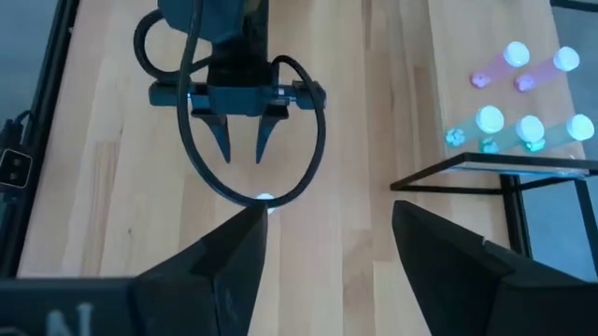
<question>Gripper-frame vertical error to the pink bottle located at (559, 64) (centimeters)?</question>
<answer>up: 4.3</answer>
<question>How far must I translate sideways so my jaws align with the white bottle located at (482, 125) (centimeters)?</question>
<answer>right: 17.3</answer>
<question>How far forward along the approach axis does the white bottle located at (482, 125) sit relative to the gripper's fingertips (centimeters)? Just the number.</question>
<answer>20.0</answer>
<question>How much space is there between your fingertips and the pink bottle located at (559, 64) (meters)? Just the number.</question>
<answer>0.390</answer>
